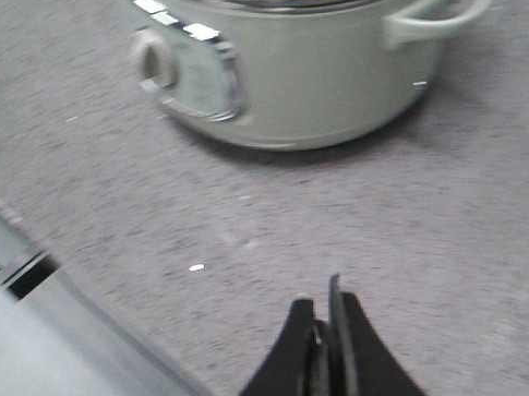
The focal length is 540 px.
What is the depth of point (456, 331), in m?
0.33
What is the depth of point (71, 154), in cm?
41.9
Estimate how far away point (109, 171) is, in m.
0.41
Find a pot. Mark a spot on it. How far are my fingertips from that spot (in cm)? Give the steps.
Where the fingertips would meet: pixel (329, 338), depth ≈ 11.7 cm
Pot: pixel (262, 70), depth ≈ 33.2 cm
Ahead = object depth − fingertip depth = 33.2 − 11.7 = 21.5 cm
Right of the fingertips ≈ -3.6 cm
Down from the fingertips ≈ -10.7 cm
Straight-line distance = √(ahead² + right² + down²) = √(21.5² + (-3.6)² + (-10.7)²) = 24.3 cm
